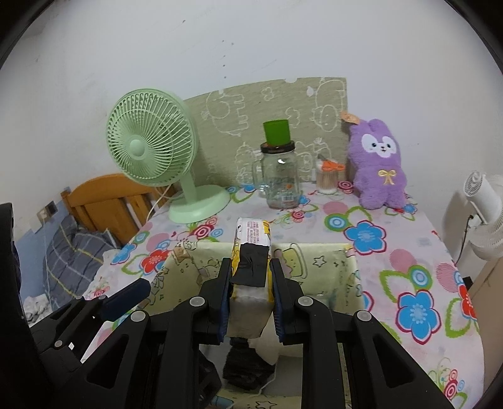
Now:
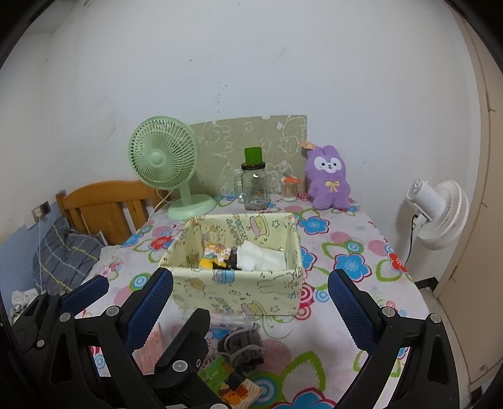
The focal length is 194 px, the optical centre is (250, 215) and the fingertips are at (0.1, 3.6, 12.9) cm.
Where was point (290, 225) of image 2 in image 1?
[345, 264]
